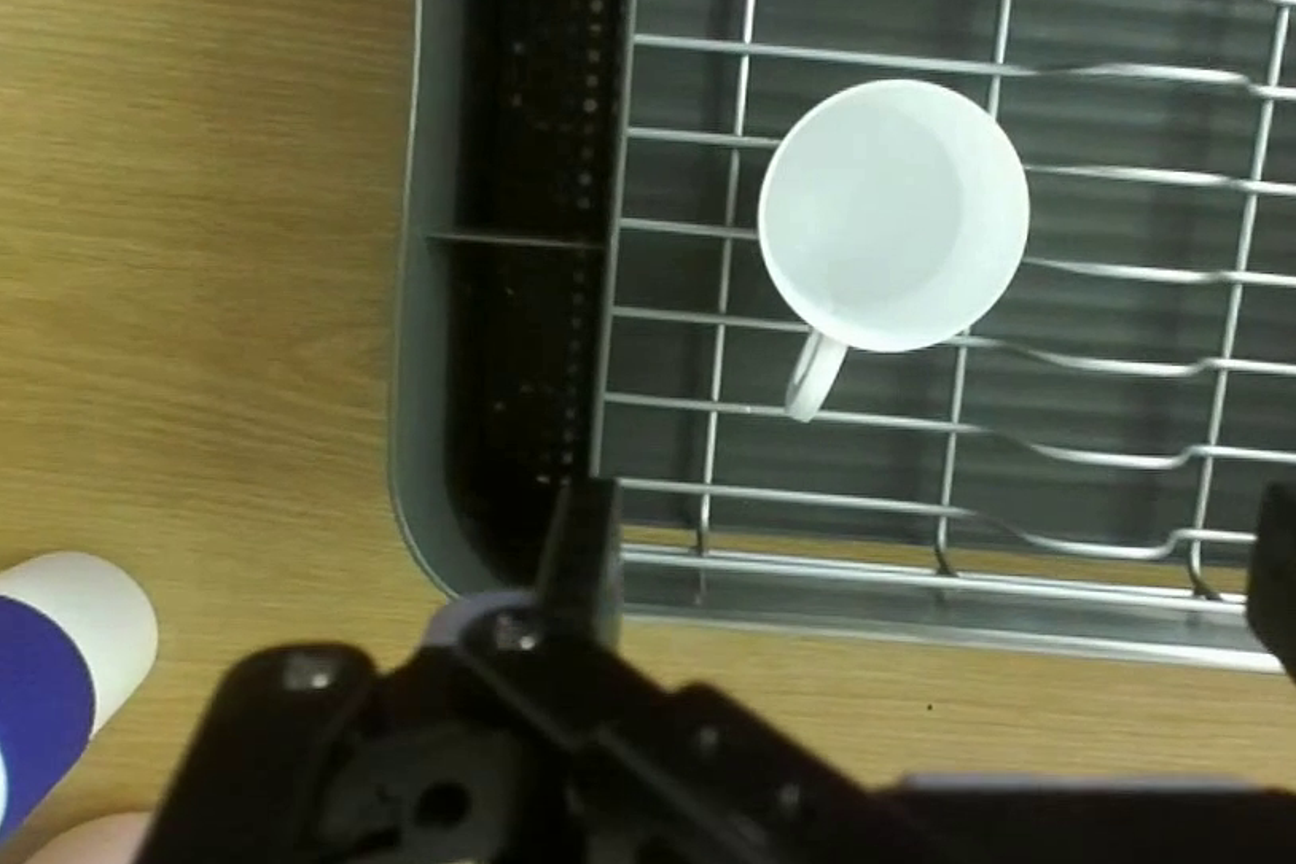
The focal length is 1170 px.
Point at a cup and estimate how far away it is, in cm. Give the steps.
Location: (893, 218)
Edges: (775, 285), (1013, 147)
Apparent size = √((1013 − 775)² + (285 − 147)²) = 275 px
Physical size ≈ 7.4 cm
Distance from the camera = focal length × physical size / apparent size = 1170 × 7.4 / 275 = 31.5 cm
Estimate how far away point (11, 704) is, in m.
0.374
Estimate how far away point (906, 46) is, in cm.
39.9
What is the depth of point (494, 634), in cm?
11.4
